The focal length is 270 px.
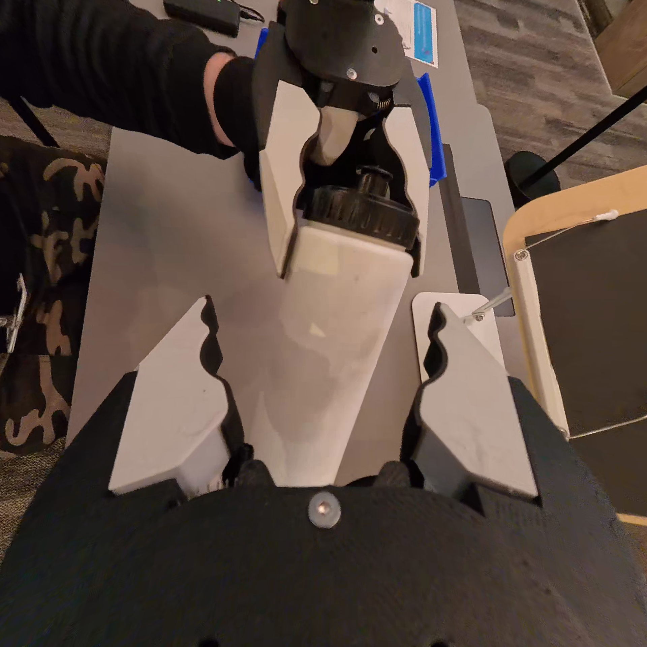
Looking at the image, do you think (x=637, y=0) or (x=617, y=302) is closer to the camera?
(x=617, y=302)

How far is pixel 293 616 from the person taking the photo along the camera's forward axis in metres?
0.04

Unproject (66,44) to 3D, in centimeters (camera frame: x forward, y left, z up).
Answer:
(22.8, 21.6, 23.5)

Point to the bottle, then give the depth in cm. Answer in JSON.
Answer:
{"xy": [350, 290], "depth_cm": 13.4}

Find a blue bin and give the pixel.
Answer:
(434, 140)

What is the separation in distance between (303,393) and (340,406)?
0.02 metres

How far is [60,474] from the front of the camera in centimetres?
5.8

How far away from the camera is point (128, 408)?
0.07m

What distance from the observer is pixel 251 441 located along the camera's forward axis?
190mm

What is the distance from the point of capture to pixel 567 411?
27.1cm

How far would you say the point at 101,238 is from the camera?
371 mm

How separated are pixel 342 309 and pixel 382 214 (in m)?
0.05

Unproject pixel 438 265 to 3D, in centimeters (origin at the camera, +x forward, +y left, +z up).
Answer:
(50.2, -21.3, 10.8)

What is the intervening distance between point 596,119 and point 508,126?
36.95 inches

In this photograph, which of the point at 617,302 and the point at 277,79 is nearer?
the point at 277,79

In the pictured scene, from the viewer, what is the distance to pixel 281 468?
17.0 cm

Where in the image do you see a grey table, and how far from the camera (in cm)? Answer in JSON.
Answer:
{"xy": [157, 245], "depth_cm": 38.8}

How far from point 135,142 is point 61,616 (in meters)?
0.56

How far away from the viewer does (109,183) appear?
15.40 inches

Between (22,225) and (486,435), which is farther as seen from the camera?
(22,225)
